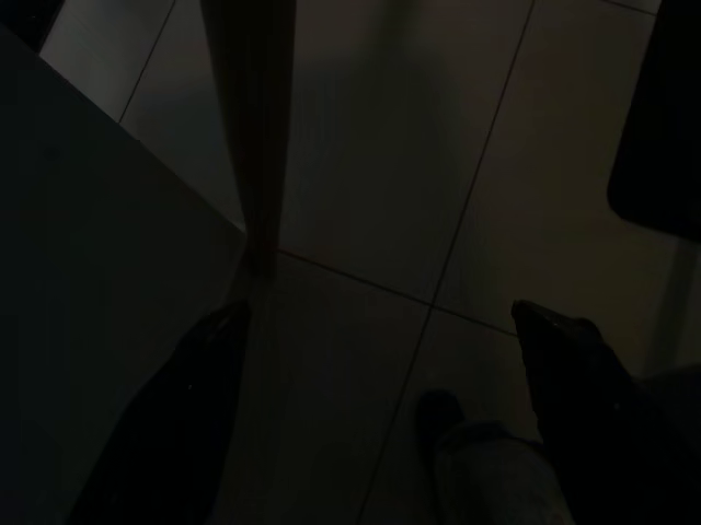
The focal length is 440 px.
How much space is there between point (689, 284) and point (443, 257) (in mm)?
376

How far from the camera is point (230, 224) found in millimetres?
583

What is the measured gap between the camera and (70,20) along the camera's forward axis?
2.449 feet

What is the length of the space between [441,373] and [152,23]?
2.458 feet

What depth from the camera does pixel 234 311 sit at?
0.101 metres

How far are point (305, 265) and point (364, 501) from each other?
0.350 m

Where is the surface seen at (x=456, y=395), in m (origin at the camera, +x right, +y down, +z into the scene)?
(0.152, 0.191, 0.631)

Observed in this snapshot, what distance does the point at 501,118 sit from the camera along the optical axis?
0.699 m

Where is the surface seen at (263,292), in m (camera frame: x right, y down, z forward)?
(-0.133, 0.043, 0.662)

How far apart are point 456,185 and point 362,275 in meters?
0.203

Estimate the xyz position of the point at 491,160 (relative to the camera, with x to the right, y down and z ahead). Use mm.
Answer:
(221, -164, 687)

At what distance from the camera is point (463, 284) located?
65.6 cm

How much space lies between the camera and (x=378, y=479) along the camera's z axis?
2.021 ft

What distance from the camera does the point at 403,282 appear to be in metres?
0.658

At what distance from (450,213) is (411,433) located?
332mm

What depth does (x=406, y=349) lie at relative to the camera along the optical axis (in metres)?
0.644

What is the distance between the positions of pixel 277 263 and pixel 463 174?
0.320 m

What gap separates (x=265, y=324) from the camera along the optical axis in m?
0.656
